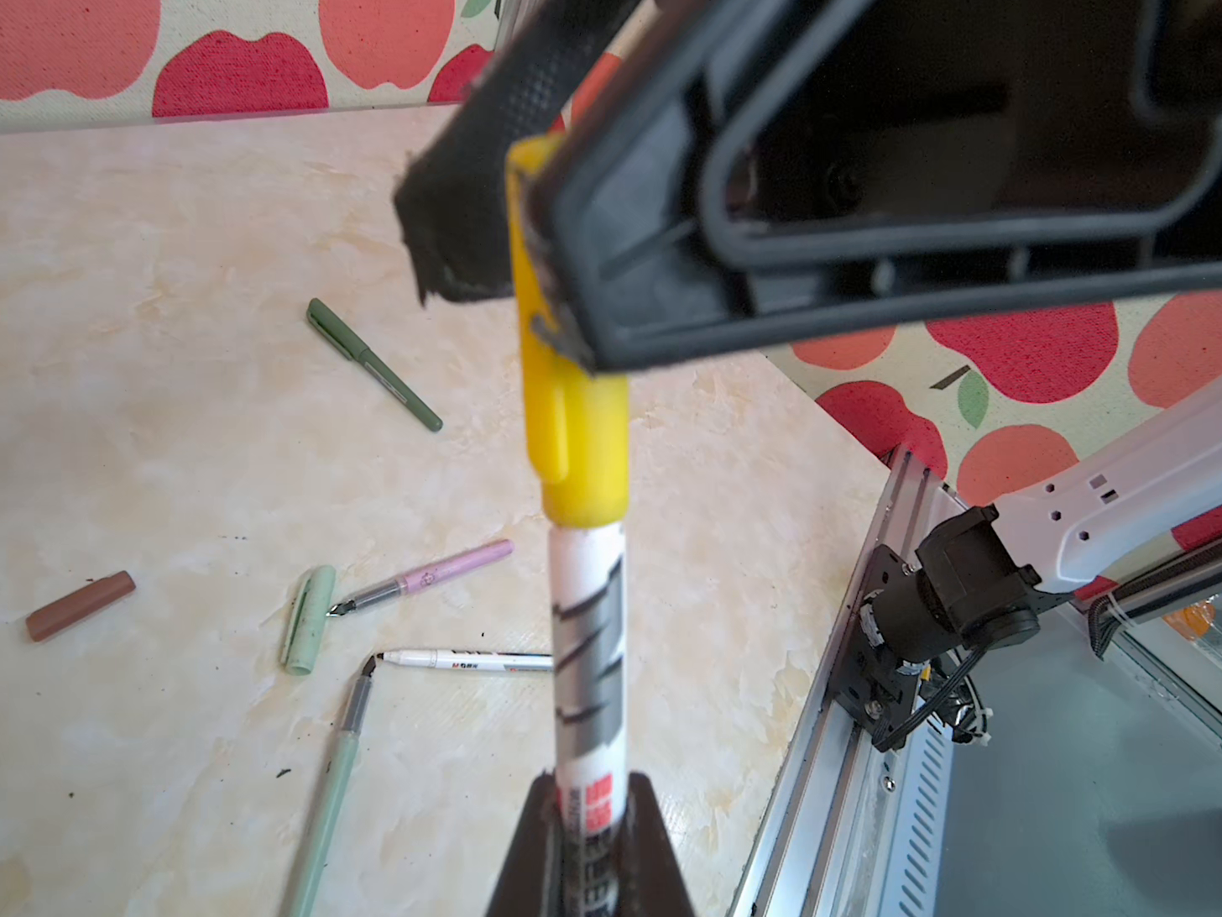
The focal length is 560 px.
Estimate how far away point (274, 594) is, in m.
0.32
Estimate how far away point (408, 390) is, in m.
0.43
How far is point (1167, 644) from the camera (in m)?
0.68
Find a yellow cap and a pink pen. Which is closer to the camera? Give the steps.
Yellow cap: pixel (578, 417), depth ≈ 6.3 cm
Pink pen: pixel (439, 571), depth ≈ 36.1 cm
Comparison: 6.3 < 36.1
Answer: yellow cap
